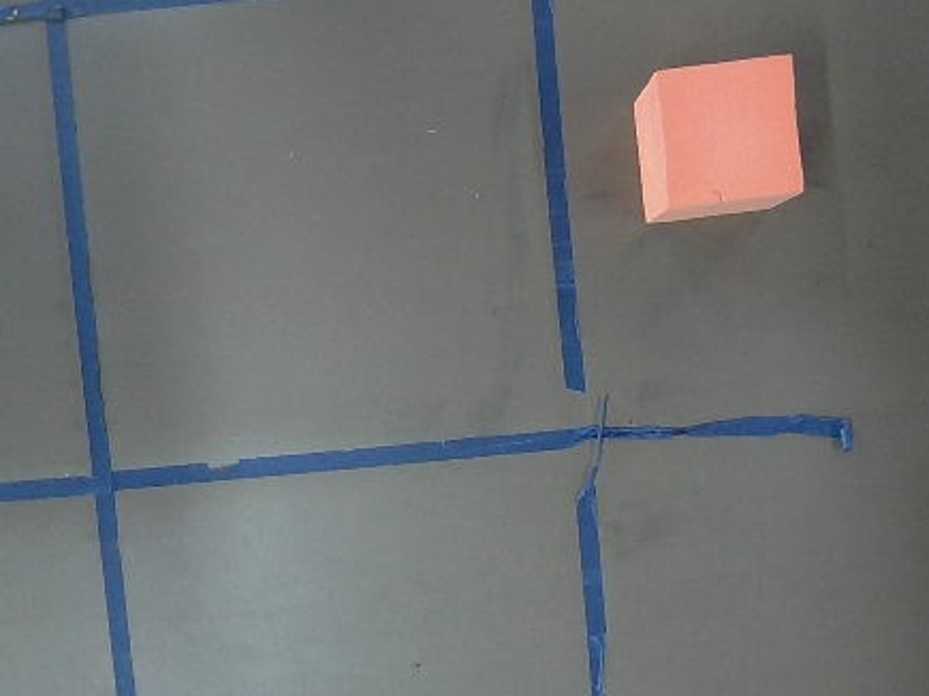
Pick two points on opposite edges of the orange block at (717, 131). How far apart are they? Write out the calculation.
Actual size ≈ 6.4 cm
Endpoints: (710, 65), (727, 212)
Size in the image = √((727 − 710)² + (212 − 65)²) = 148 px
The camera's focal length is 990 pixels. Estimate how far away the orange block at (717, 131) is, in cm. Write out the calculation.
Depth = focal length × actual size / size in the image = 990 × 6.4 / 148 = 42.8 cm
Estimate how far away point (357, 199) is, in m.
0.496
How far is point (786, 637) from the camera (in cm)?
50.1
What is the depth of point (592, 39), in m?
0.490
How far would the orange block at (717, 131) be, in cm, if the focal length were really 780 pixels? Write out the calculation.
Depth = focal length × actual size / size in the image = 780 × 6.4 / 148 = 33.7 cm
